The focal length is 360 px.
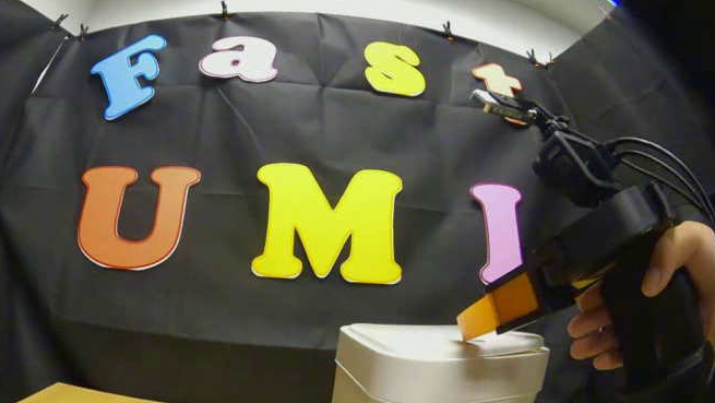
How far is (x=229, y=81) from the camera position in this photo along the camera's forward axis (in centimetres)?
84.8

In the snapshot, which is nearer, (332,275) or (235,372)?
(235,372)

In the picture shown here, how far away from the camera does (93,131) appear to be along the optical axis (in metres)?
0.671

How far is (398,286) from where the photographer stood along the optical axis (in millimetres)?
766

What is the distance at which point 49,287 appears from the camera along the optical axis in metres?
0.508

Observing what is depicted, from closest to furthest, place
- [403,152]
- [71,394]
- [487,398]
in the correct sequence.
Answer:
[487,398] → [71,394] → [403,152]

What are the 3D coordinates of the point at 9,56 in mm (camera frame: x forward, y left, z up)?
(495, 785, 529)

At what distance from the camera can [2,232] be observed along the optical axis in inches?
18.97

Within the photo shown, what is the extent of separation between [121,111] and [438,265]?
0.880m

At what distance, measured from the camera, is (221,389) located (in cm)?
58.1

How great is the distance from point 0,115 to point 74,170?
0.928 ft

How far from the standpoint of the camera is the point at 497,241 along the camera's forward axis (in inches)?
34.13

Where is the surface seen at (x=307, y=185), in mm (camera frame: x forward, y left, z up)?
(794, 112, 42)

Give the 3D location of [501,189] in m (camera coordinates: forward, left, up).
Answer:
(0.925, -0.409, 0.059)

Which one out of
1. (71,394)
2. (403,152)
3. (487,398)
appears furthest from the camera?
(403,152)

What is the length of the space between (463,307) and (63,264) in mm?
942

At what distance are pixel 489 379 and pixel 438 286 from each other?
1.829 feet

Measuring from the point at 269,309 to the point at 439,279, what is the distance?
0.403 metres

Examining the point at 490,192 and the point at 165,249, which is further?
the point at 490,192

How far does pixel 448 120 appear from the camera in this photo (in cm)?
96.5

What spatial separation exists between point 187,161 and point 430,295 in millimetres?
664

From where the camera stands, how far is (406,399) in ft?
0.711

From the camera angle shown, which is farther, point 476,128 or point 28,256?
point 476,128
